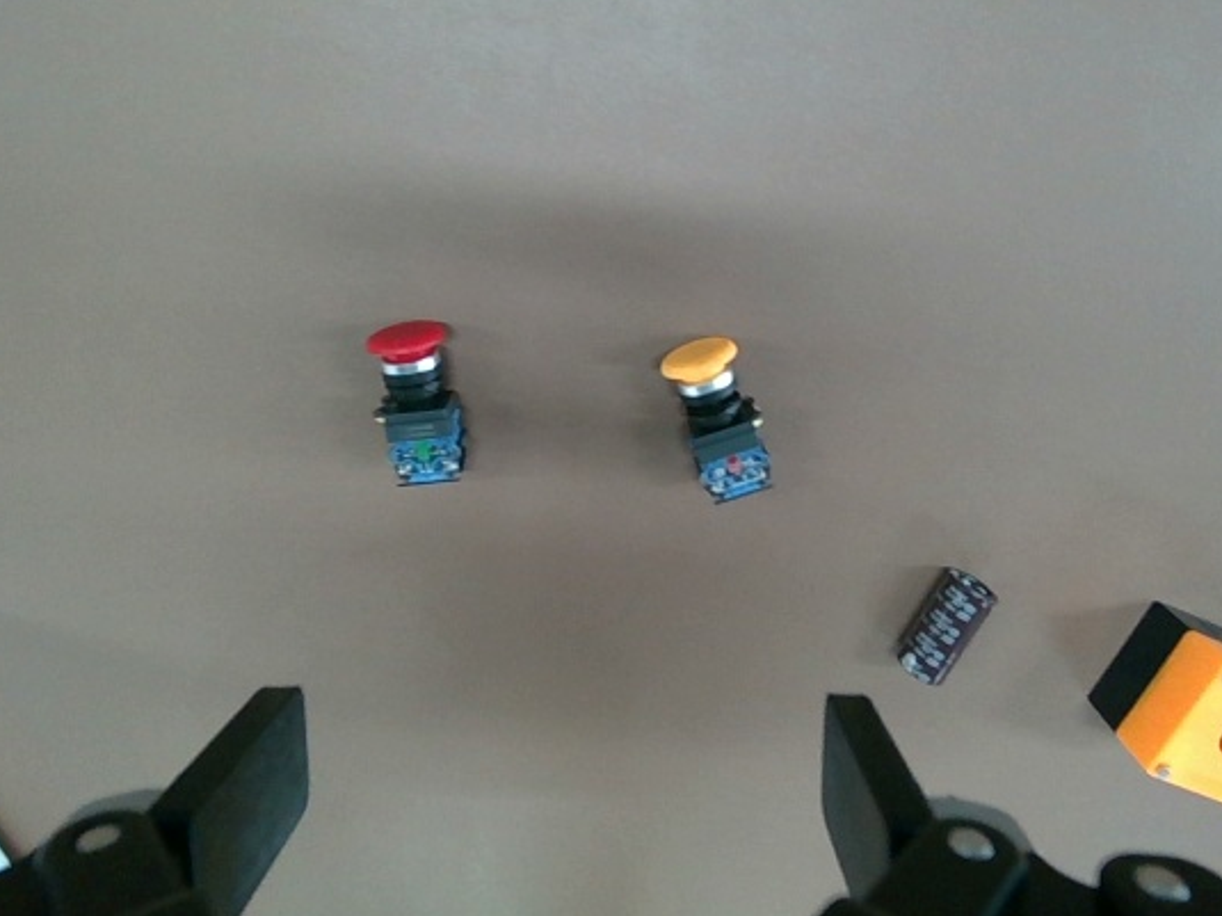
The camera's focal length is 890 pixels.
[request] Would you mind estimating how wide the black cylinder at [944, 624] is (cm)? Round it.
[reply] I'd say 3cm.
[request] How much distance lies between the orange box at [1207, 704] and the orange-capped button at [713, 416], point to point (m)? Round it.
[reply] Roughly 0.31m.
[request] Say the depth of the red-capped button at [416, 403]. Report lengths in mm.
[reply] That's 438mm.
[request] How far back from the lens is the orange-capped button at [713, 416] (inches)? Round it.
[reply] Maybe 17in.
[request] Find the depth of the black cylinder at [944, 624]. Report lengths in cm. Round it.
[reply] It's 49cm away.
